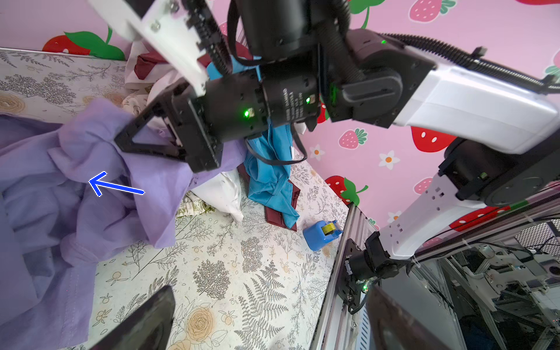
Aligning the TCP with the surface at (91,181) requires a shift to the left.
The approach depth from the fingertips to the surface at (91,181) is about 100 millimeters.
